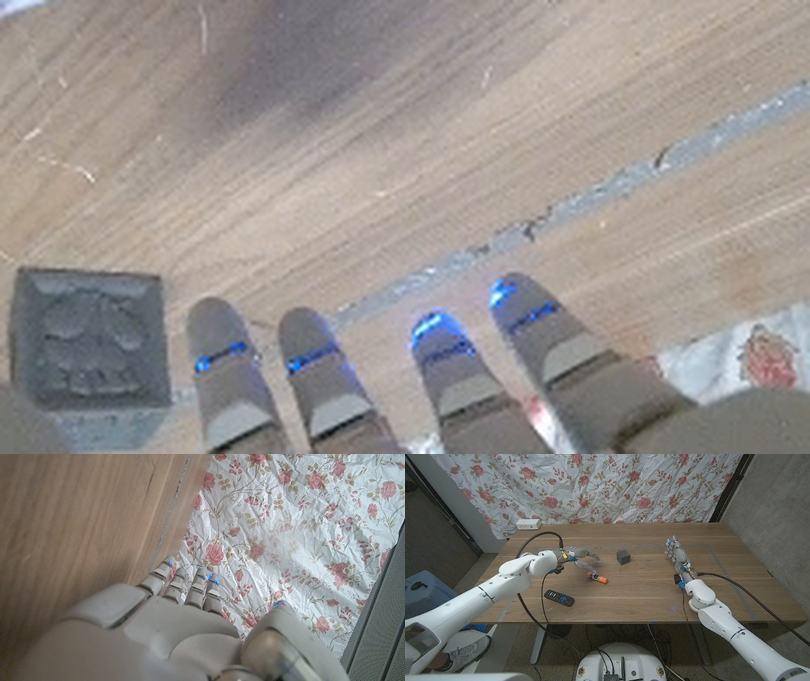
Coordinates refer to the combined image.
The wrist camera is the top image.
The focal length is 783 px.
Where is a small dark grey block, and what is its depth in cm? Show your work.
Position in the image: (95, 351)
Edge pixels: (12, 362), (165, 362)
Apparent span = 165 - 12 = 153 px
True span ≈ 5.4 cm
Distance = focal length * true span / apparent span = 783 * 5.4 / 153 = 27.6 cm
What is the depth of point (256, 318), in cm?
37.5
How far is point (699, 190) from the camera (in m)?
0.334
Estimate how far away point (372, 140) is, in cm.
26.0
